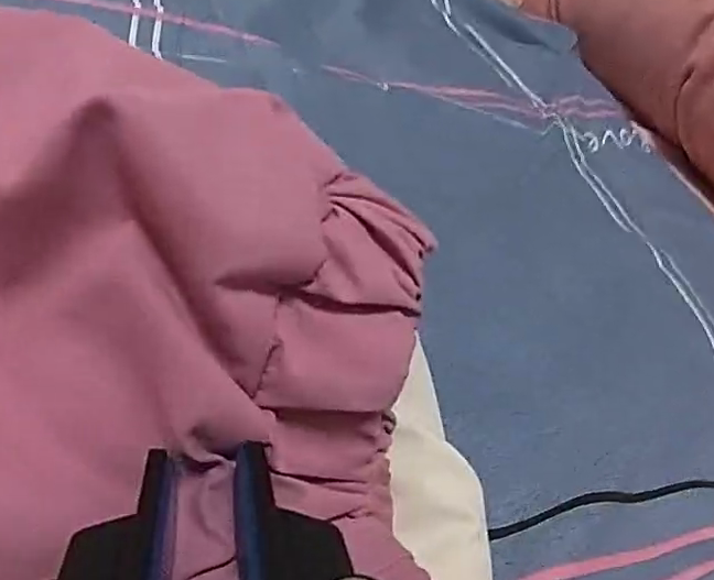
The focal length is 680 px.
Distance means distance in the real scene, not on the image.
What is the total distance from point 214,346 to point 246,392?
11 millimetres

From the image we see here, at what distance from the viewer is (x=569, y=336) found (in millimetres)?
298

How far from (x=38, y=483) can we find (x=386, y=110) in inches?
13.55

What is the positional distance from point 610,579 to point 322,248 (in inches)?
5.90

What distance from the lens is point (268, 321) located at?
0.126 meters

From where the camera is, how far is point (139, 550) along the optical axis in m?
0.087

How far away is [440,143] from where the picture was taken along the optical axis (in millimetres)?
401

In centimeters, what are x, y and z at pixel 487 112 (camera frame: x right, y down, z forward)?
(9.8, -12.6, 47.4)

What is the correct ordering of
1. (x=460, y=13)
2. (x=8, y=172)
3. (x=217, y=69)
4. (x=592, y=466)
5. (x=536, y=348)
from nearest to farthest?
(x=8, y=172)
(x=592, y=466)
(x=536, y=348)
(x=217, y=69)
(x=460, y=13)

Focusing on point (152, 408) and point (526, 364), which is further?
point (526, 364)

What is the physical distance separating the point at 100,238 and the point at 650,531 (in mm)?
212

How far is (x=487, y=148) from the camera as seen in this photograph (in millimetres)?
425

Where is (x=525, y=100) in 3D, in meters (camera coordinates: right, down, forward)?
(0.143, -0.153, 0.534)

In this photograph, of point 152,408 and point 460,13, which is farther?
point 460,13

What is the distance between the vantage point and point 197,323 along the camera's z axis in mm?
124

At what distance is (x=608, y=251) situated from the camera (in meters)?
0.390

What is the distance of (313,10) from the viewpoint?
0.492 m

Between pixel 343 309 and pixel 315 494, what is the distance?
0.121ft

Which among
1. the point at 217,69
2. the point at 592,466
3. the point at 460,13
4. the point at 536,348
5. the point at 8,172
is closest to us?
the point at 8,172

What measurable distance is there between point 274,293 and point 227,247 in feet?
0.042

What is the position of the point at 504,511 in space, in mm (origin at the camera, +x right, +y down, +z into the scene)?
(48, 68, 201)

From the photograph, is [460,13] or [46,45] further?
[460,13]

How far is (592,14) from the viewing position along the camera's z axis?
29.71 inches
